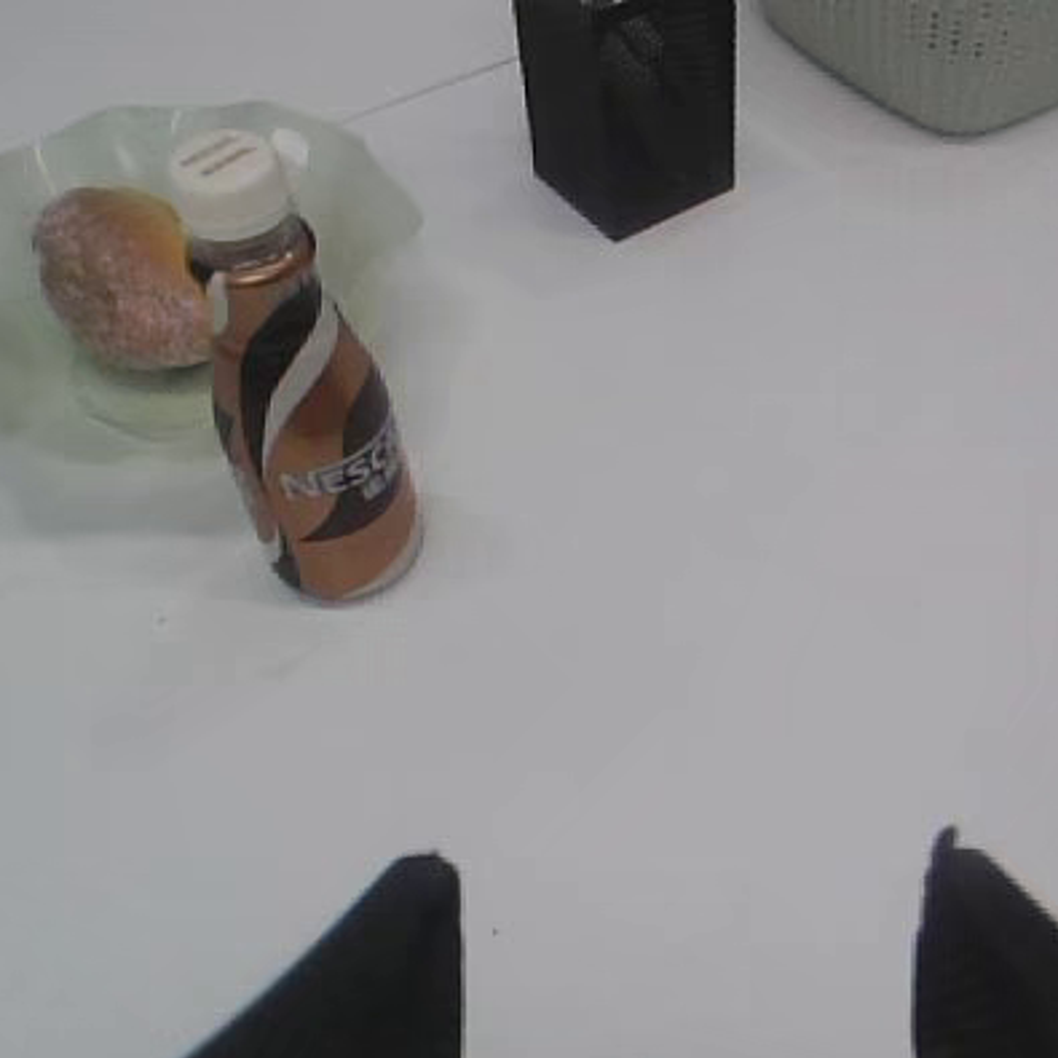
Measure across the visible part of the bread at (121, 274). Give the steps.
True size ~ 7.3 cm
Edges: (121, 188), (121, 368)
Size in the image = 368 - 188 = 180 px
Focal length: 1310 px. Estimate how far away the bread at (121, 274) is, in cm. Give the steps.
Distance = focal length * true size / size in the image = 1310 * 7.3 / 180 = 53.1 cm
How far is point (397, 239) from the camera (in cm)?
53.8
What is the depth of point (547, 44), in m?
0.57
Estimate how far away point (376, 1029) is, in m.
0.09
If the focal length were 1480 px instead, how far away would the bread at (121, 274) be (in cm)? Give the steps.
Distance = focal length * true size / size in the image = 1480 * 7.3 / 180 = 60.0 cm
